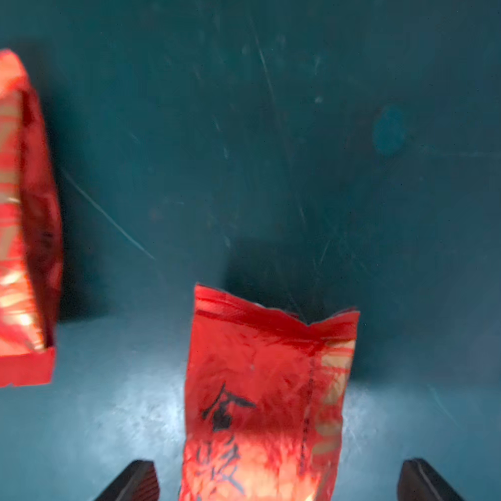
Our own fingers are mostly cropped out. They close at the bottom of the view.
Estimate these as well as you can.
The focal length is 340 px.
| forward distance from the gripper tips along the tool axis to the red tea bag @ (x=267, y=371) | 1 in |
